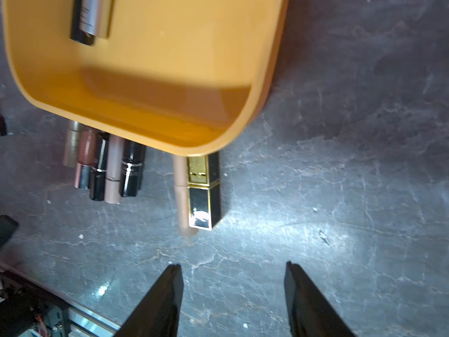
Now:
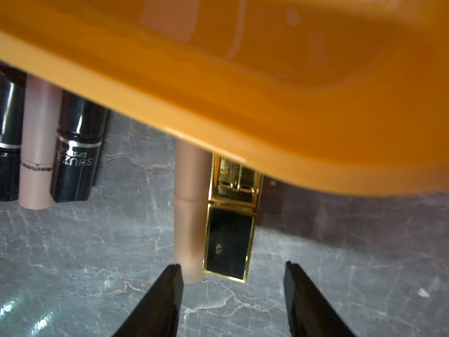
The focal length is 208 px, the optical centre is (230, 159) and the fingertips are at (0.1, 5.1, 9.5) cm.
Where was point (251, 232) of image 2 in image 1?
[209, 198]
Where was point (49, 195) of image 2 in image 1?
[118, 194]
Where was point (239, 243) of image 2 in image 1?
[204, 205]
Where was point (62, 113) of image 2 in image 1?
[124, 151]
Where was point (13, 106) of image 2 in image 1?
[103, 150]
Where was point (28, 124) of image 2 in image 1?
[109, 158]
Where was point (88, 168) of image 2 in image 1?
[135, 177]
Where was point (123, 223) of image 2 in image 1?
[155, 210]
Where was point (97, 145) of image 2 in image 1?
[139, 165]
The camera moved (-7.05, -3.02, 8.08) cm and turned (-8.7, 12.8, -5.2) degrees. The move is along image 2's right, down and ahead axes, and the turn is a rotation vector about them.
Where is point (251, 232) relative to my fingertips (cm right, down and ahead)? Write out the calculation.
In image 1: (209, 198)
Lens distortion: small
Corrected for the turn = (209, 198) rotated by (8.7, -12.8, 5.2) degrees = (159, 163)
Disparity in x = 159 − 251 = -92 px
Pixels from centre = 159 − 230 = -71 px
Depth = (focal length × move right − pixels from centre × move ahead) ÷ disparity = (208 × (-7.05) − (-71) × 8.08) ÷ (-92) = (-1466.4 − (-573.68)) ÷ (-92) = -892.72 ÷ (-92) = 9.7 cm
Right of the camera ≈ 1.0 cm
Down from the camera ≈ 3.2 cm
From the fingertips = (right, down, depth) − fingertips = (1.0, 3.2, 9.7) − (0.1, 5.1, 9.5) = (0.9, -1.9, 0.2) cm
Between the fingers? maybe
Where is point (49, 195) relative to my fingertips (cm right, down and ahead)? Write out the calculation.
In image 1: (118, 194)
Lens distortion: small
Corrected for the turn = (118, 194) rotated by (8.7, -12.8, 5.2) degrees = (49, 151)
Disparity in y = 151 − 195 = -44 px
Pixels from centre = 151 − 159 = -8 px
Depth = (focal length × move down − pixels from centre × move ahead) ÷ disparity = (208 × (-3.02) − (-8) × 8.08) ÷ (-44) = (-628.16 − (-64.64)) ÷ (-44) = -563.52 ÷ (-44) = 12.8 cm
Right of the camera = (x − centre x) × depth ÷ focal length = (49 − 230) × 12.8 ÷ 208 = -11.1 cm
Down from the camera = (y − centre y) × depth ÷ focal length = (195 − 159) × 12.8 ÷ 208 = 2.2 cm
From the fingertips = (right, down, depth) − fingertips = (-11.1, 2.2, 12.8) − (0.1, 5.1, 9.5) = (-11.2, -2.9, 3.3) cm
Between the fingers? no
